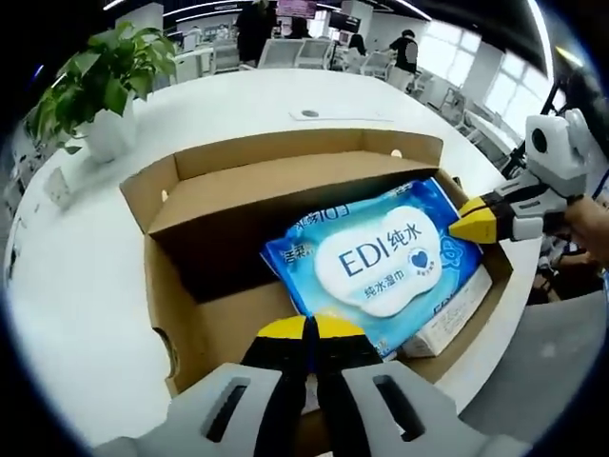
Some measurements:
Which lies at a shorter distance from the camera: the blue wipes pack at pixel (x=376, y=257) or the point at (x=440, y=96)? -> The blue wipes pack at pixel (x=376, y=257)
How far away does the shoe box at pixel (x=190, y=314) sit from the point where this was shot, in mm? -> 127 mm
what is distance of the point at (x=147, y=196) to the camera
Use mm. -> 115 mm
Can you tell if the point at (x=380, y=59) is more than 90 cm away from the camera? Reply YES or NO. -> YES
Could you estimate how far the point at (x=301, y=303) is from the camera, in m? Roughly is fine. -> 0.12 m
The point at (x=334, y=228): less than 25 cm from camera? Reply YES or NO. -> YES
